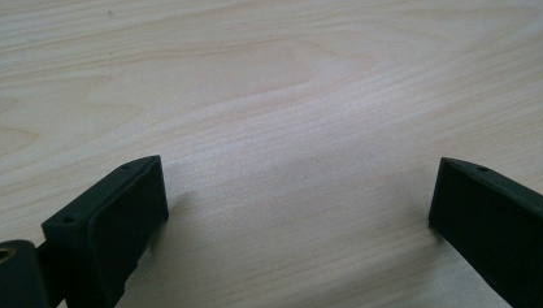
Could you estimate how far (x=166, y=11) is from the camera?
14.9 cm

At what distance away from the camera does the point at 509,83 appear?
12.6 cm

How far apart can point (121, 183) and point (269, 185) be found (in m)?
0.052

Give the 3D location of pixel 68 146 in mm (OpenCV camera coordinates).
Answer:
(-83, -3, 115)

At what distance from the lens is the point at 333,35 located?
0.457 ft

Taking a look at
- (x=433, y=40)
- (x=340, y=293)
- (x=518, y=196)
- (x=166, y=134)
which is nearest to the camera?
(x=518, y=196)

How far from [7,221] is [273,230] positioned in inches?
3.83

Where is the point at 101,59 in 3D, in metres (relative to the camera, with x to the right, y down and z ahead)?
(-0.081, -0.045, 0.135)

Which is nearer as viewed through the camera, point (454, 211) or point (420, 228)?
point (454, 211)

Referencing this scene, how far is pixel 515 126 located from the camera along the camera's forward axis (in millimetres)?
116

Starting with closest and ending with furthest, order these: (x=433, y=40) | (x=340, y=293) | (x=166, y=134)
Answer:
(x=340, y=293)
(x=166, y=134)
(x=433, y=40)

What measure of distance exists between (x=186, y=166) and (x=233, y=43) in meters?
0.067

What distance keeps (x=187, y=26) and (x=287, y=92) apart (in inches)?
2.59

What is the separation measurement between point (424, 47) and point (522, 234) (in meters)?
0.104

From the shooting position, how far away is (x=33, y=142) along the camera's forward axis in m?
0.116

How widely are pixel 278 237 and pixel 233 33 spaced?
4.00 inches

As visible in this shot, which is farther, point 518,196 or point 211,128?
point 211,128

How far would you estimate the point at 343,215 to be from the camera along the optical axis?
0.333ft

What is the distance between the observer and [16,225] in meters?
0.102

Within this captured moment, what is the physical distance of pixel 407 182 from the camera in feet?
0.349

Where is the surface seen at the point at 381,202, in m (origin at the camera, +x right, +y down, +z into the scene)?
(0.040, 0.018, 0.103)

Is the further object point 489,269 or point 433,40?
point 433,40

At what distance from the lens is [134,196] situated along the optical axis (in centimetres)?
7.3
